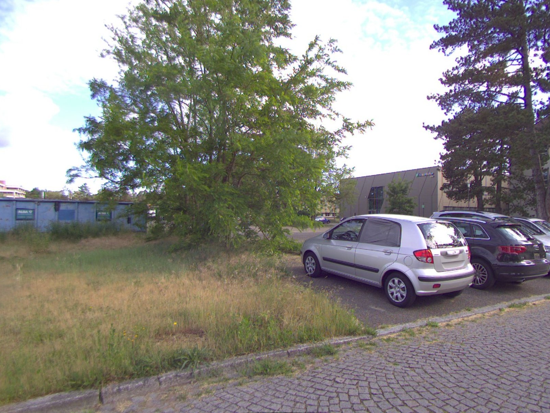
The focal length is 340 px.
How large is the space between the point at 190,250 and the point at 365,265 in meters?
4.81

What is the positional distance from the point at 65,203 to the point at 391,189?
46067 mm

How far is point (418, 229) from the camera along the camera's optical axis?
6.88 metres

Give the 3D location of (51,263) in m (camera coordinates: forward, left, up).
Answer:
(8.51, 5.55, -1.37)

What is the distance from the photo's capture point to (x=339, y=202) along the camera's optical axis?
49.0 m

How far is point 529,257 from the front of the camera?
6.95m

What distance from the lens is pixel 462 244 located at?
5.93 metres

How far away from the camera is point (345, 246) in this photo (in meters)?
6.70

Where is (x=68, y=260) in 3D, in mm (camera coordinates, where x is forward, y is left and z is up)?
(8726, 5239, -1314)

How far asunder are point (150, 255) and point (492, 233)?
26.5 ft

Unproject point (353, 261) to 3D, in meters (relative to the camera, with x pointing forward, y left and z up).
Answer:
(6.54, -1.54, -1.03)

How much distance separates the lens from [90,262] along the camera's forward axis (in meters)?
8.47

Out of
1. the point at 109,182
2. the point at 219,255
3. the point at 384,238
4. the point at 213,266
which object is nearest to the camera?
the point at 384,238

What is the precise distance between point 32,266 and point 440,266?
8.89 meters

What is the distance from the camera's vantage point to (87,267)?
7.98 meters

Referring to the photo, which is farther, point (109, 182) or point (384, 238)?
point (109, 182)

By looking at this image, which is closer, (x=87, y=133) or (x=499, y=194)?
(x=87, y=133)

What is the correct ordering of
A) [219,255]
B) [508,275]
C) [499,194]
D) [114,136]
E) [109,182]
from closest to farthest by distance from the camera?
1. [508,275]
2. [219,255]
3. [114,136]
4. [109,182]
5. [499,194]

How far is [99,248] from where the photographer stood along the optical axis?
10.1 m

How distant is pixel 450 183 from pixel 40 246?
49.2 m

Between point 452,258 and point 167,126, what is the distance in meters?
10.00

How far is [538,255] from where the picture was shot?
274 inches

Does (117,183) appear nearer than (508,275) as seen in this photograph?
No
